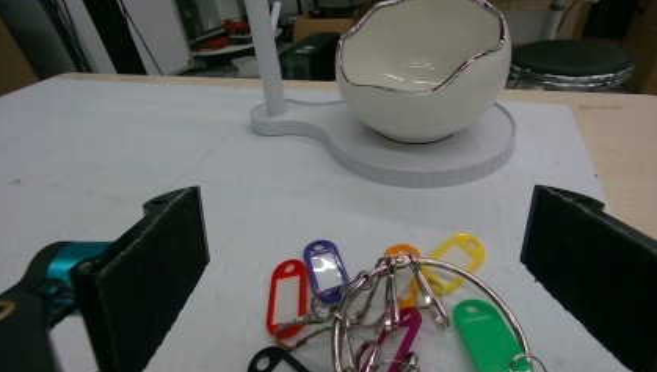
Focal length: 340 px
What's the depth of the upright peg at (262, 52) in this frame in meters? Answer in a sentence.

It's roughly 0.323 m from the lens.

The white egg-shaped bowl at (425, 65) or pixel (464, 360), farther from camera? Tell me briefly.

Probably the white egg-shaped bowl at (425, 65).

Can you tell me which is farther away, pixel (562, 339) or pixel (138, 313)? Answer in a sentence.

Pixel (562, 339) is further.

